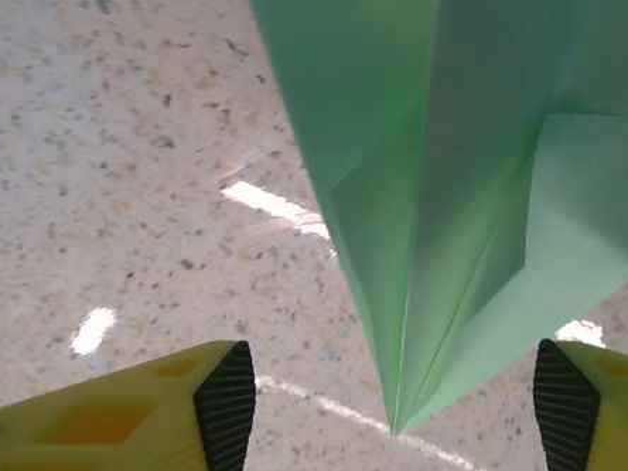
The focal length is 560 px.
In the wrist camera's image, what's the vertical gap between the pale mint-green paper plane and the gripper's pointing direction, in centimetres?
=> Up: 4.7 centimeters
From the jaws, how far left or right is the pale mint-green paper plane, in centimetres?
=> Right: 3.1 centimeters
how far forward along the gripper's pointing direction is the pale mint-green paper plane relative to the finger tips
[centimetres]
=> ~4.3 centimeters
